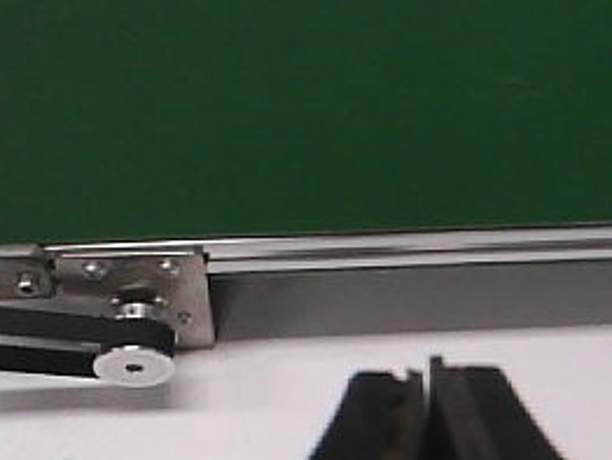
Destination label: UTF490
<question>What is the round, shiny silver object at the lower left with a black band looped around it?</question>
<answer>It is a metal pulley with a black drive belt around it.</answer>
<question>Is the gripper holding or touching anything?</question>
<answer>No, the gripper isn't holding or touching anything.</answer>
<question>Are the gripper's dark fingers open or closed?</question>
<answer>The gripper is closed, or very nearly so, with its fingers side by side.</answer>
<question>How far is the spot at (353, 279) beyond the spot at (468, 239) as seen from the camera in inches?</question>
<answer>Along the optical axis, the spot at (353, 279) lies beyond the spot at (468, 239) by 2.8 inches.</answer>
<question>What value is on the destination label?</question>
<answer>UTF490</answer>
